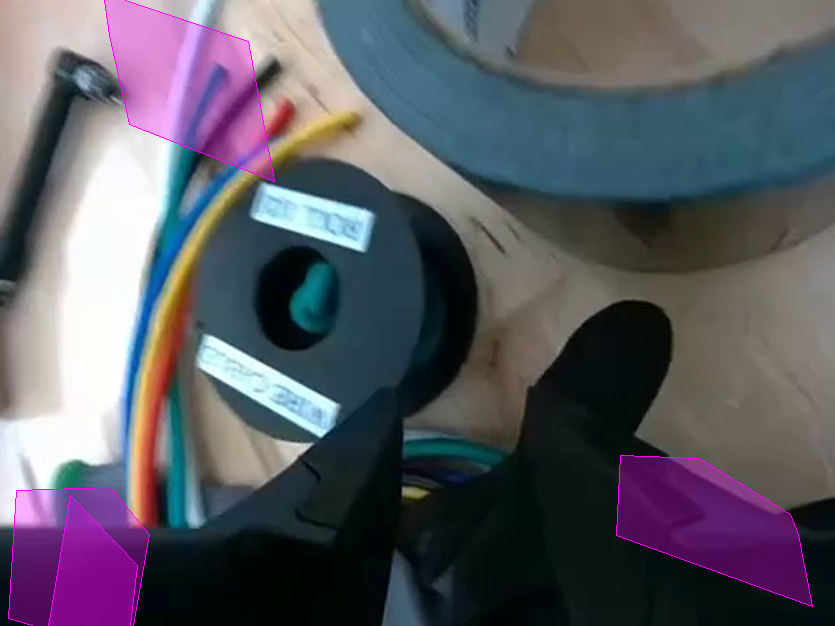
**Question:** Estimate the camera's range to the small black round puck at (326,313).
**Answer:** 13 centimetres

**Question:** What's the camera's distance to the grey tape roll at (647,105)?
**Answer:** 6 centimetres

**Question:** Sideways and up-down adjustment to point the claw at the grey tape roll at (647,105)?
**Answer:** Right 1 centimetre; up 6 centimetres

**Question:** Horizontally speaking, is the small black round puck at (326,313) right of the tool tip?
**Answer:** No

